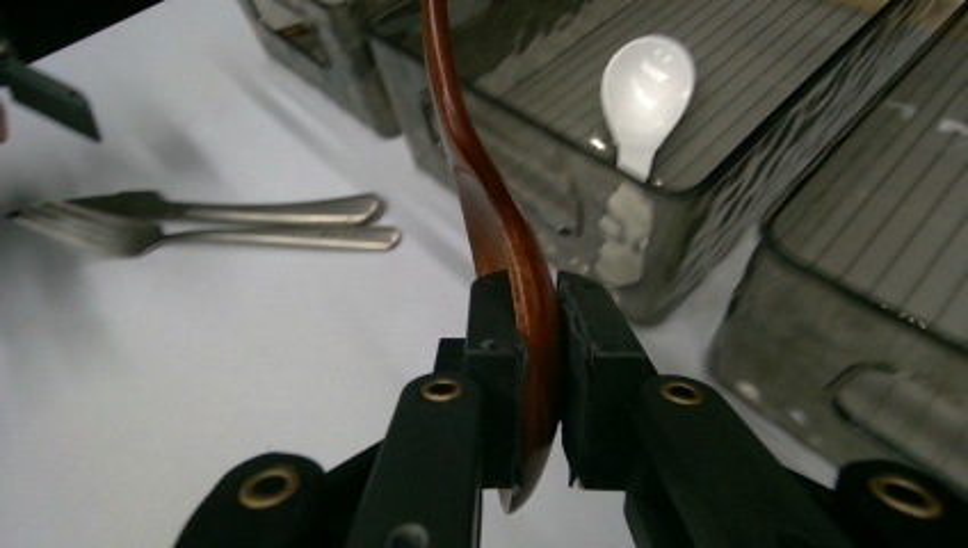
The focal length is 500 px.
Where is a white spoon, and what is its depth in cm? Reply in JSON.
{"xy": [649, 71], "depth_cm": 24.1}
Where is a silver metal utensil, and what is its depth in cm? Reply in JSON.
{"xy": [106, 234], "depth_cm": 26.1}
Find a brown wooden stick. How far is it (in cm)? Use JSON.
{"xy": [505, 250], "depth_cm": 9.2}
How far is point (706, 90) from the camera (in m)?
0.256
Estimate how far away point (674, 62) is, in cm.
23.9
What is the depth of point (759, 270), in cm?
12.4
